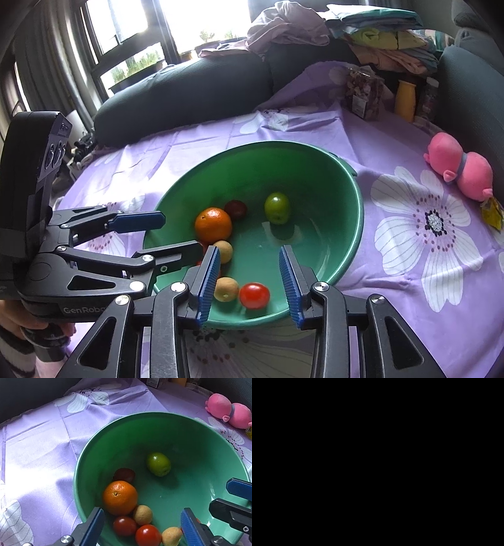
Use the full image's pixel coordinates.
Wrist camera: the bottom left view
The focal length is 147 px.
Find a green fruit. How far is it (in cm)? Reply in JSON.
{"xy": [158, 464], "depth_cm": 21.9}
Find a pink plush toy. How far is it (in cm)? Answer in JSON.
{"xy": [230, 411], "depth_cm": 39.0}
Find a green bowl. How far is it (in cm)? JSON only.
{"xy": [203, 431], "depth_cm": 20.8}
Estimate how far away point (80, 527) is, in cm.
8.9
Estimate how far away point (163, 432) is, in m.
0.226
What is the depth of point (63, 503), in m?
0.159
